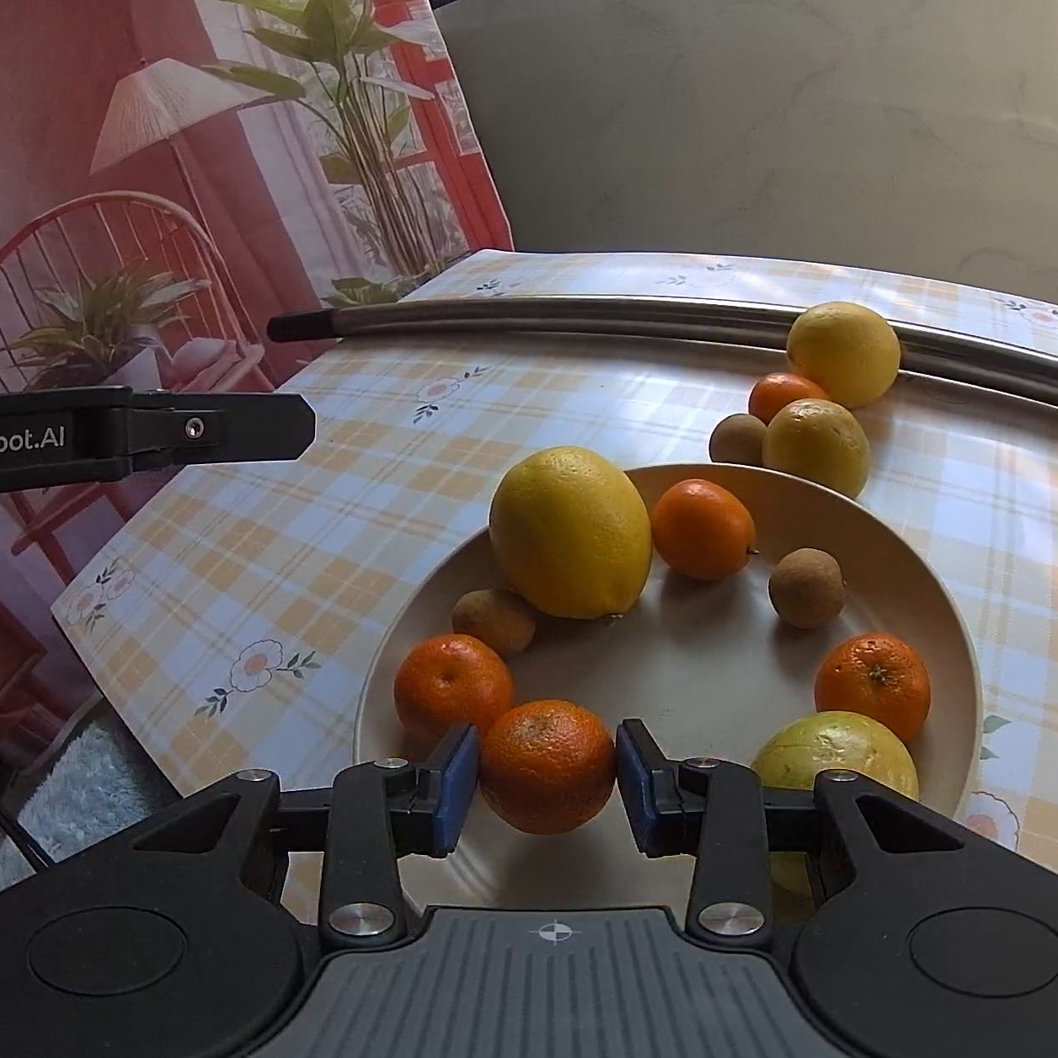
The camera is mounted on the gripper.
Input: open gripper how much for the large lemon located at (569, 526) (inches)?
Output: about 2.2 in
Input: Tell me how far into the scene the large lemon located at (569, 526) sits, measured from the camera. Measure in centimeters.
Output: about 20.5 cm
